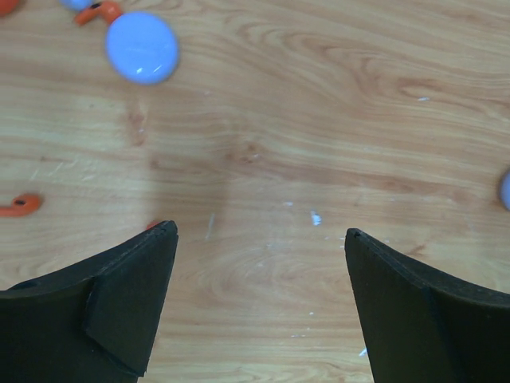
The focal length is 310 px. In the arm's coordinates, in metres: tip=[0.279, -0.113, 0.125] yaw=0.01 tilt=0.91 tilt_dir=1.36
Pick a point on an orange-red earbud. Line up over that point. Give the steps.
Orange-red earbud: at (24, 205)
Where the gripper would land: (224, 217)
Error right in the picture ≈ -0.141 m
Error up in the picture ≈ 0.008 m
Picture right, in the arm's axes = (cos(yaw), sin(yaw)) = (cos(0.01), sin(0.01)) = (1.000, 0.010)
Picture up, in the arm's axes = (-sin(yaw), cos(yaw)) = (-0.010, 1.000)
Move = error right × picture right + error up × picture up = -0.141 × (1.000, 0.010) + 0.008 × (-0.010, 1.000) = (-0.141, 0.007) m
Goal = tip + move = (0.279, -0.113) + (-0.141, 0.007) = (0.138, -0.106) m
Distance to move = √((-0.141)² + 0.007²) = 0.141 m
Lined up before the move (within 0.02 m)? 0.141 ≥ 0.02, so no
